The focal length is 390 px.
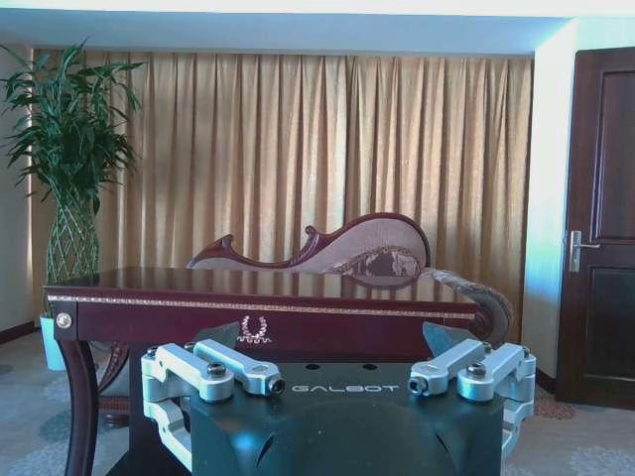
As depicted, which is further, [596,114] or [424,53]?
[424,53]

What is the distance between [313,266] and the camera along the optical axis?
102.48 inches

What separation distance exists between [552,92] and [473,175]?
838mm

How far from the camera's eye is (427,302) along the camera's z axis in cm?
103.1

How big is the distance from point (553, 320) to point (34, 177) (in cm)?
399.4

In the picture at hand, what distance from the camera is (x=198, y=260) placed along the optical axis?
2.652 metres

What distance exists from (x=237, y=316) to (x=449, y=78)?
2892mm

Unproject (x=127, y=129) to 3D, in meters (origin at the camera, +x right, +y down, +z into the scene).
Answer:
(-1.536, -0.920, 3.182)

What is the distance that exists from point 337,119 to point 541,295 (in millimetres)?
1948

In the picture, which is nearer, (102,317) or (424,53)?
(102,317)

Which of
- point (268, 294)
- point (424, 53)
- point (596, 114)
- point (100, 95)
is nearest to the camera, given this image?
point (268, 294)

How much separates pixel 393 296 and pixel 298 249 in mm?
2113

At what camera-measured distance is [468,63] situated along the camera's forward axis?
10.241ft

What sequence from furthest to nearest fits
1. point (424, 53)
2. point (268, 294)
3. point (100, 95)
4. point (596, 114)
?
point (424, 53) → point (100, 95) → point (596, 114) → point (268, 294)

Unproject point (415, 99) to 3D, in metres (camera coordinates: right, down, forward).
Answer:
(0.825, -1.147, 3.143)

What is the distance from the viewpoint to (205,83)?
3.160 metres

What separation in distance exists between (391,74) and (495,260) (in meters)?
1.738

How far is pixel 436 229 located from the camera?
3.172m

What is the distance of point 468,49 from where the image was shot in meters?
2.789

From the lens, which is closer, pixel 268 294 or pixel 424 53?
pixel 268 294

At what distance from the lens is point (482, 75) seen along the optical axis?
10.225 feet

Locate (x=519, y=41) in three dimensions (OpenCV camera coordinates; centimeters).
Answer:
(139.9, -136.0, 261.9)

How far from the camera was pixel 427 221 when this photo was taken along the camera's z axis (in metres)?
3.171
